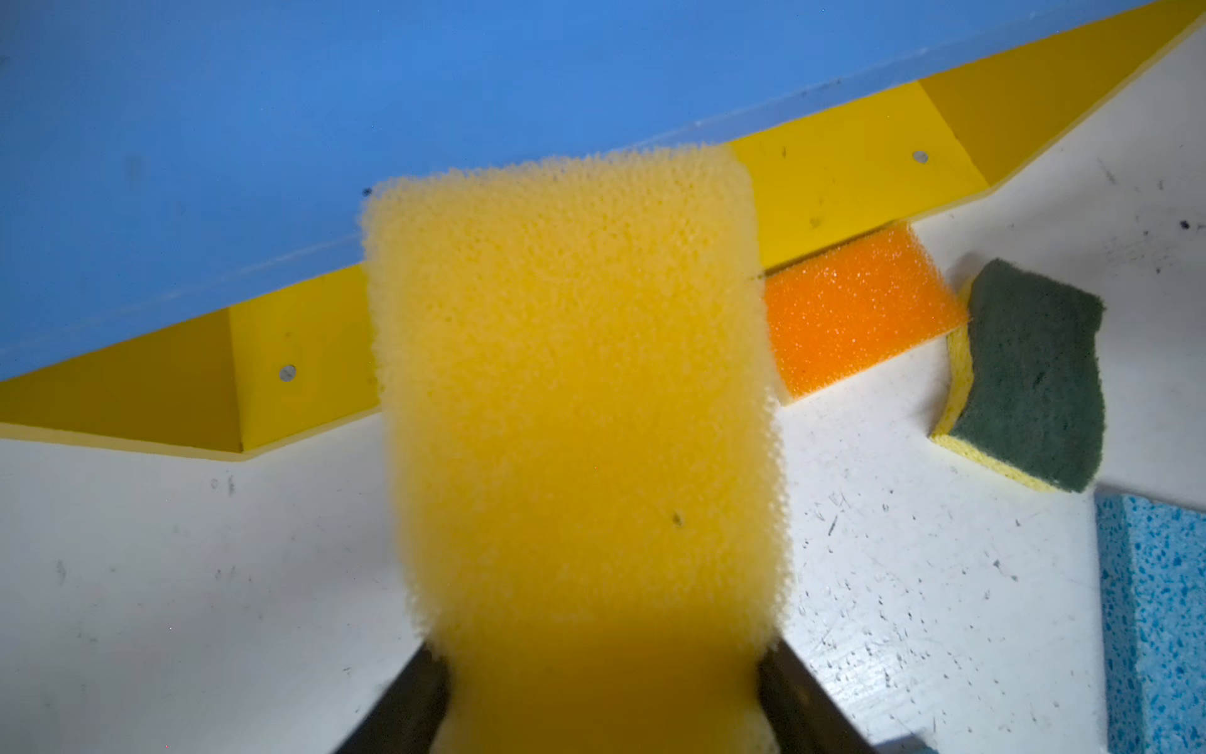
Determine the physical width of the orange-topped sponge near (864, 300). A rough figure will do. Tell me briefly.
Close to 7cm.
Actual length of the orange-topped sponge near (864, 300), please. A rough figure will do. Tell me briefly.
My estimate is 11cm.
